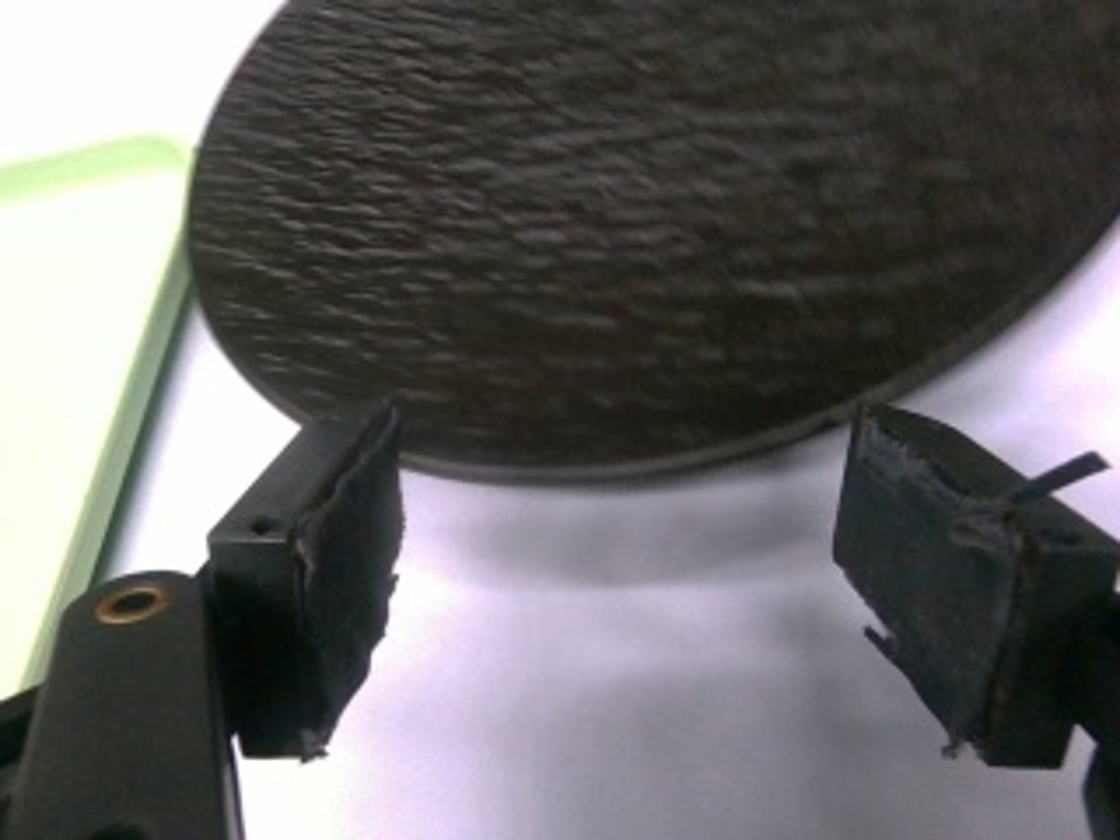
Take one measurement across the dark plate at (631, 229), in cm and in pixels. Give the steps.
Real size ≈ 17.8 cm
Edge pixels: (190, 239), (1097, 239)
Apparent size = 1097 - 190 = 907 px
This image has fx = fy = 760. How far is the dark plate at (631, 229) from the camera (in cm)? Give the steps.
Distance from the camera = focal length × real size / apparent size = 760 × 17.8 / 907 = 14.9 cm
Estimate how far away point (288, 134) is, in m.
0.192
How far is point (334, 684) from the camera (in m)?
0.076
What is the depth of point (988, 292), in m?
0.118
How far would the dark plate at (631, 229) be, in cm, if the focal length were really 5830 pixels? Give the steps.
Distance from the camera = focal length × real size / apparent size = 5830 × 17.8 / 907 = 114.4 cm
